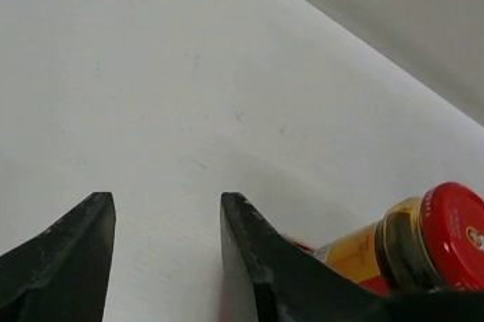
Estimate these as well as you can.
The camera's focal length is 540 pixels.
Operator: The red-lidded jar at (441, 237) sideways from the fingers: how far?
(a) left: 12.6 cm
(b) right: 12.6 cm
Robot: b
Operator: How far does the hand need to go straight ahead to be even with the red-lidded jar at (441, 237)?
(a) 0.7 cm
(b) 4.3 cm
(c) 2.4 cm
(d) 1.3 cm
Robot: b
